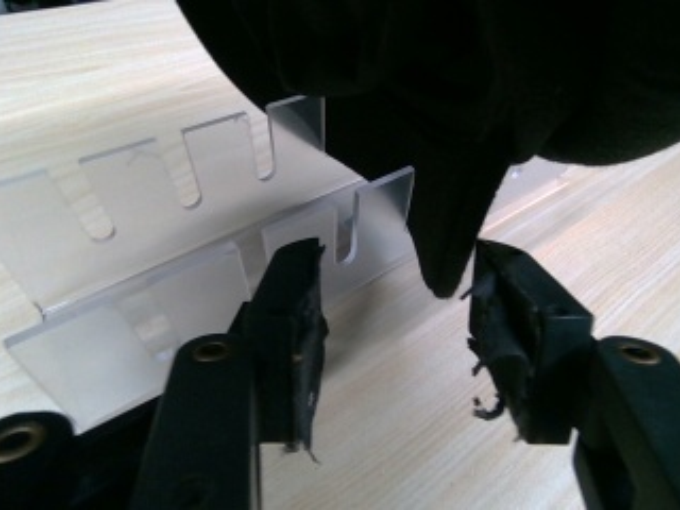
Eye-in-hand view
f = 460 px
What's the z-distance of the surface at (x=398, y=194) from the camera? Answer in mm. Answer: around 183 mm
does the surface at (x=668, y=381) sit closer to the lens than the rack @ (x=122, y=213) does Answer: yes
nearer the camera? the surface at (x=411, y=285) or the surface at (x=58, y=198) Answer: the surface at (x=58, y=198)
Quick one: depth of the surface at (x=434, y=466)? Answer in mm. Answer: around 178 mm
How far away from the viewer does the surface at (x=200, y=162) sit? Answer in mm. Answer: around 199 mm
